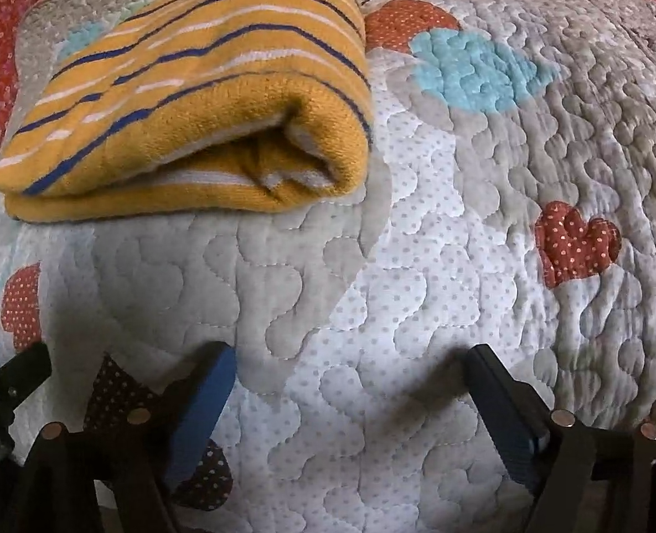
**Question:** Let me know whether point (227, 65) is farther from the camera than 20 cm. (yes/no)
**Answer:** No.

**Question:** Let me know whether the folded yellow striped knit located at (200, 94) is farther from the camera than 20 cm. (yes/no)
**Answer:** No.

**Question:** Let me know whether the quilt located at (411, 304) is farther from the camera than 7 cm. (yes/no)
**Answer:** Yes.

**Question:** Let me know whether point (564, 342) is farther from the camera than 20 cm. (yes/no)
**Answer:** No.

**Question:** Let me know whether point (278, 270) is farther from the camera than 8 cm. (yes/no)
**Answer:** Yes.

